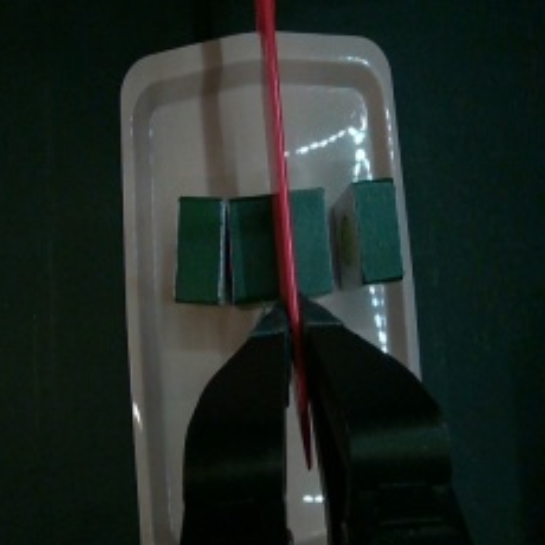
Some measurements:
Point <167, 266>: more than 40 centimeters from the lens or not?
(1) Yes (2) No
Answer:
2
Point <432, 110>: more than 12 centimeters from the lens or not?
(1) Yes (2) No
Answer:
1
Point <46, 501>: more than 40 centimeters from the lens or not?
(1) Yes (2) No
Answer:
2
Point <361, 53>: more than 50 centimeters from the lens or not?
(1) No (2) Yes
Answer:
1
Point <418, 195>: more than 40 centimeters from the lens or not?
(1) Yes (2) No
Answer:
2
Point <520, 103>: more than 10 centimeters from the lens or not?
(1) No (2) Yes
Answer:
2
